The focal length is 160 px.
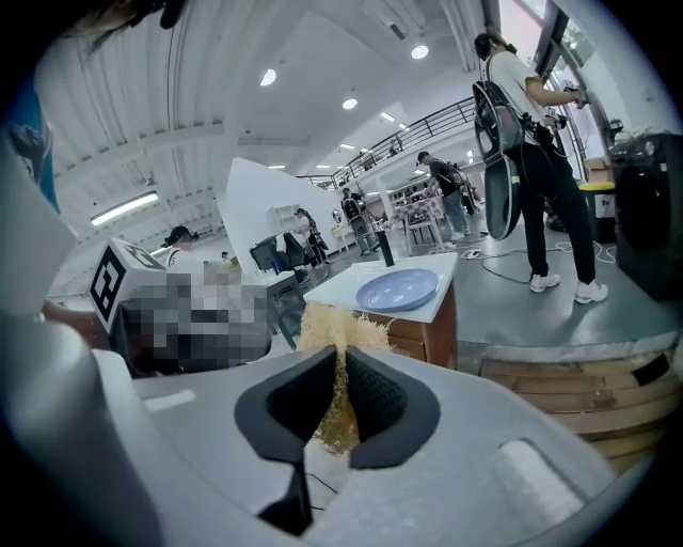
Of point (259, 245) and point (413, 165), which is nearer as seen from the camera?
point (259, 245)

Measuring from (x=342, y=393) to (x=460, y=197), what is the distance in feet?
9.179

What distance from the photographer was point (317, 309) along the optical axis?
12.4 centimetres

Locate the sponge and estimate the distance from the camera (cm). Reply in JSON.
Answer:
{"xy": [338, 321], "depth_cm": 11.3}

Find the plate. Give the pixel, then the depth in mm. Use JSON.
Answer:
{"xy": [397, 288], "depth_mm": 491}

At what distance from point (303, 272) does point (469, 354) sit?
2.843 meters

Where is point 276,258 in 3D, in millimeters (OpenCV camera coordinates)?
(-1094, -195, 2658)

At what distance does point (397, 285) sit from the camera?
0.505 metres

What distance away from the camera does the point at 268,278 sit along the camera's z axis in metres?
1.799

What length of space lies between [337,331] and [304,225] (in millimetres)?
3540

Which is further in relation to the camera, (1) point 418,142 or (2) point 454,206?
(1) point 418,142

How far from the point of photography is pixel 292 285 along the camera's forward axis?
1659mm

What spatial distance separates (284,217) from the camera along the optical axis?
3723 mm

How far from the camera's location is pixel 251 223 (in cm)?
311.0

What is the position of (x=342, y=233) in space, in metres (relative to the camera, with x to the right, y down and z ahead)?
(0.035, -1.132, 5.012)

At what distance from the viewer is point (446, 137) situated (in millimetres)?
3438

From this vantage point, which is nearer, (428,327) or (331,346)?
(331,346)

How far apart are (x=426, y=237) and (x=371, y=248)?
3.571ft

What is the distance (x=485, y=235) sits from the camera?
1.852m
